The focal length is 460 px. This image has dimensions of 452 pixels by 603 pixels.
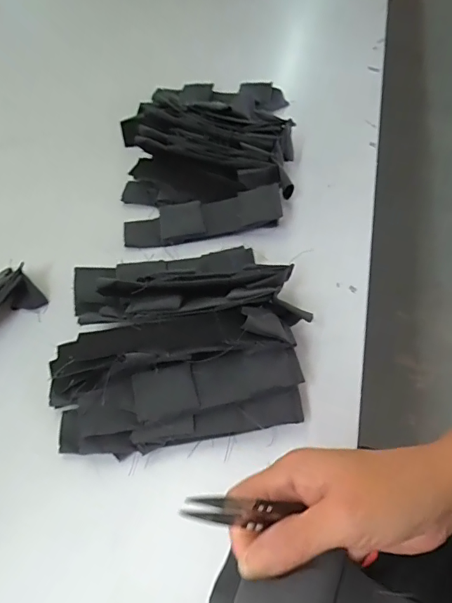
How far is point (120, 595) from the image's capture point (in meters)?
0.354

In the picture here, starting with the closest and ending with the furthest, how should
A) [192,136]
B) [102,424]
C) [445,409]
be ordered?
[102,424] < [192,136] < [445,409]

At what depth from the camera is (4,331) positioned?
51.4 centimetres

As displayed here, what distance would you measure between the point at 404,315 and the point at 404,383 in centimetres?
22.7

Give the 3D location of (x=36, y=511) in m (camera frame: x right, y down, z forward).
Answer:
(-0.160, 0.178, 0.392)

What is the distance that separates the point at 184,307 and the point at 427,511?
0.282 metres

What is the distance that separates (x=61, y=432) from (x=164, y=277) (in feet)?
0.571

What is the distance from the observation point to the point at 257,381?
415 mm

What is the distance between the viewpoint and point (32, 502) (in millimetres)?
396

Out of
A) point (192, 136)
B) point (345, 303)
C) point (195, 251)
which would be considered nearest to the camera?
point (345, 303)

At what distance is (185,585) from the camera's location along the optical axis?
13.91 inches

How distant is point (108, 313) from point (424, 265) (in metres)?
1.231

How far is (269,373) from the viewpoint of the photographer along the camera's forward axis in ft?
1.364

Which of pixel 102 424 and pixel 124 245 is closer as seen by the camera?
pixel 102 424

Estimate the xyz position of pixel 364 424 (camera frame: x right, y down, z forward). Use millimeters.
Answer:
(357, 318, 1194)

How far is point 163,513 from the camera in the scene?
386 millimetres

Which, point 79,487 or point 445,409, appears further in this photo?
point 445,409

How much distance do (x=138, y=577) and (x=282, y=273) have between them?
295mm

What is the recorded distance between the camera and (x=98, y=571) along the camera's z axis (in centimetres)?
36.5

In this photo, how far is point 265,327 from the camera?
1.380 ft

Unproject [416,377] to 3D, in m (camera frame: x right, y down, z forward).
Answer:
(0.535, 0.213, 1.302)

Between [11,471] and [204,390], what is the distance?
0.183m

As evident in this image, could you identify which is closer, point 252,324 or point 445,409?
point 252,324
